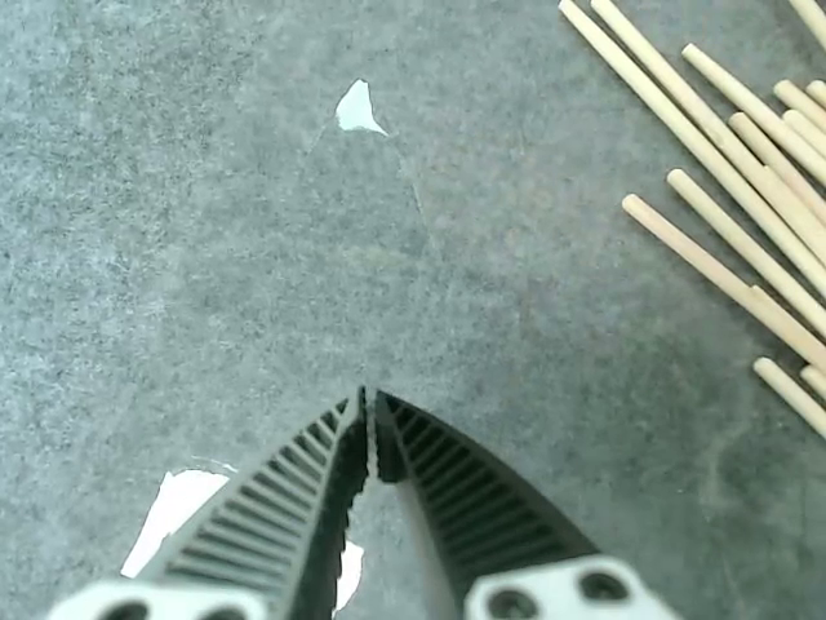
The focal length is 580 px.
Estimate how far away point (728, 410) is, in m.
0.182
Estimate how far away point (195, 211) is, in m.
0.211
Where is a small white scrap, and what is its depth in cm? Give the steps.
Location: (354, 110)
Edges: (338, 120), (371, 108)
Apparent size = √((371 − 338)² + (120 − 108)²) = 35 px
Physical size ≈ 1.3 cm
Distance from the camera = focal length × physical size ÷ apparent size = 580 × 1.3 ÷ 35 = 21.5 cm
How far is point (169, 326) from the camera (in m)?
0.204
